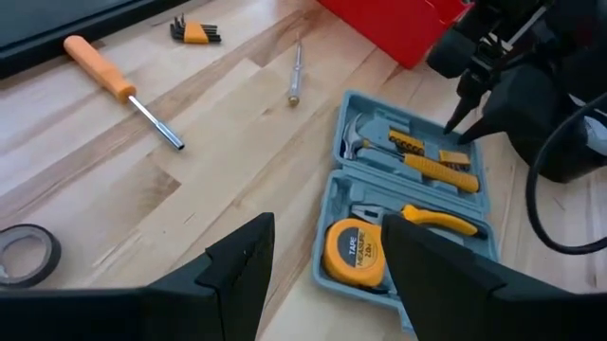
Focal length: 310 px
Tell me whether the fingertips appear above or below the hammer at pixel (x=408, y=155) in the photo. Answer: Below
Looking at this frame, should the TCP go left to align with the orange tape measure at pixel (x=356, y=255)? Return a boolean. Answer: False
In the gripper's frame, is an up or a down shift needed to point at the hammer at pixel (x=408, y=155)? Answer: Down
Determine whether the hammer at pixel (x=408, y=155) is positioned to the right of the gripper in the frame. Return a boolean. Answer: True
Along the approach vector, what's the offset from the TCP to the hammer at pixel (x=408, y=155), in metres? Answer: 0.259 metres
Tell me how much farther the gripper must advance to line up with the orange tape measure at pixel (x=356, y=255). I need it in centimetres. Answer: 14.1 centimetres
